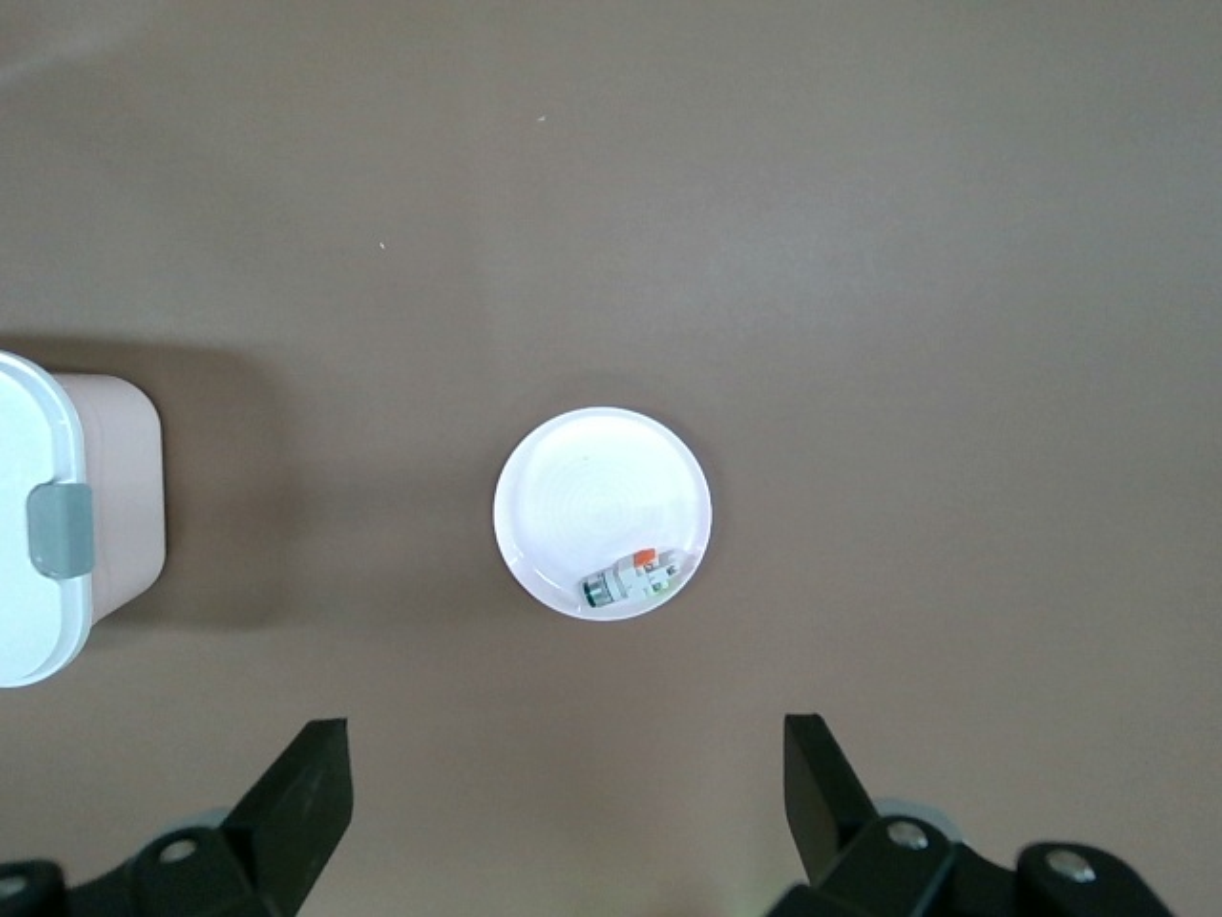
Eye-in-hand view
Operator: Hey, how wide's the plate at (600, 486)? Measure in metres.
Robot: 0.184 m.
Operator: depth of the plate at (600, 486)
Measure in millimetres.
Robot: 639 mm.
